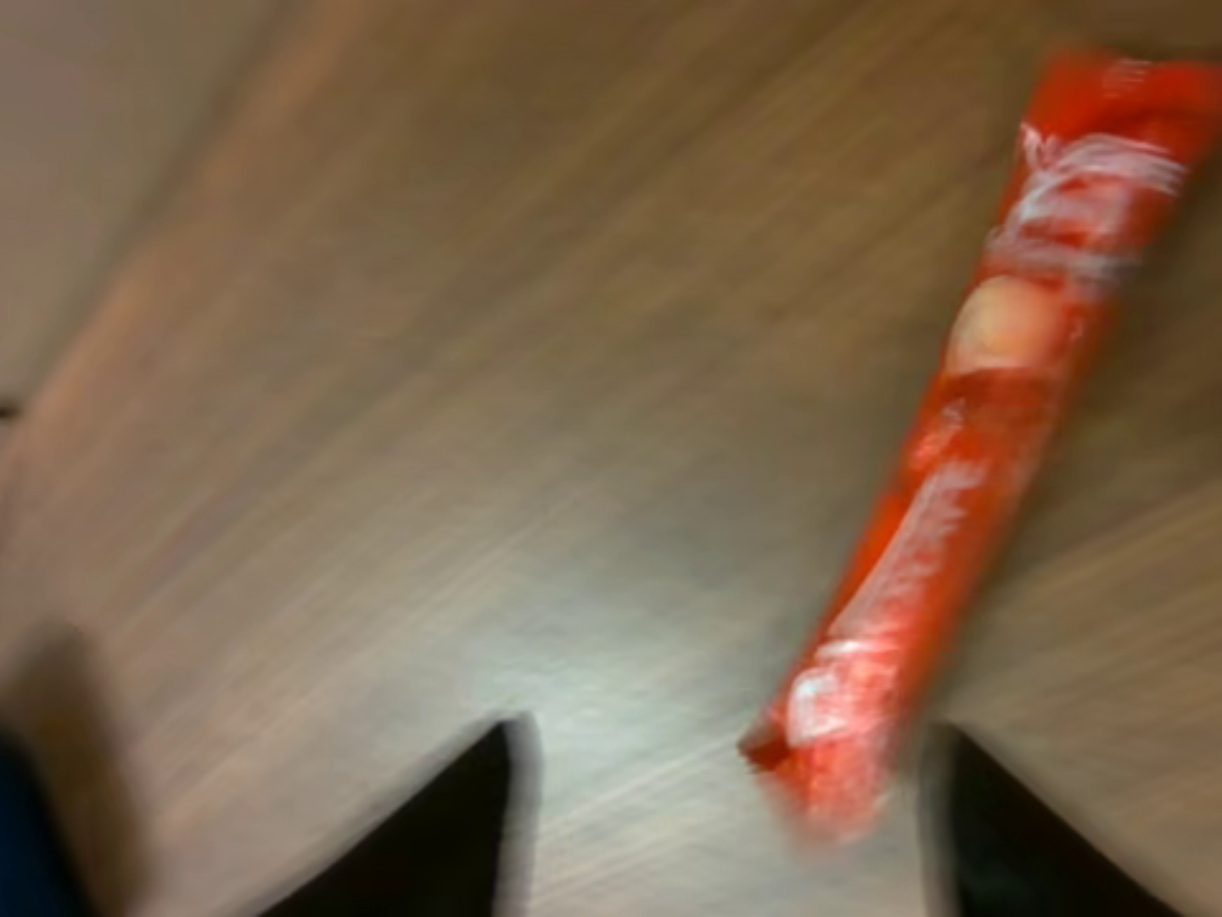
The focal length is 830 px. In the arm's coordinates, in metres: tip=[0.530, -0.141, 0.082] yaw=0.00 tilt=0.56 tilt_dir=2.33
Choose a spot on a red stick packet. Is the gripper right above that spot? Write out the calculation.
Red stick packet: at (991, 406)
Going straight down, the gripper lands at: (877, 624)
Offset right in the picture ~ 0.021 m
Offset up in the picture ~ 0.042 m
Picture right, in the arm's axes = (cos(yaw), sin(yaw)) = (cos(0.00), sin(0.00)) = (1.000, 0.000)
Picture up, in the arm's axes = (-sin(yaw), cos(yaw)) = (0.000, 1.000)
Move = offset right * picture right + offset up * picture up = 0.021 * (1.000, 0.000) + 0.042 * (0.000, 1.000) = (0.021, 0.042) m
New position = tip + move = (0.530, -0.141) + (0.021, 0.042) = (0.551, -0.099) m
Distance to move = sqrt(0.021**2 + 0.042**2) = 0.047 m
Lined up (within 0.02 m)? 0.047 >= 0.02, so no
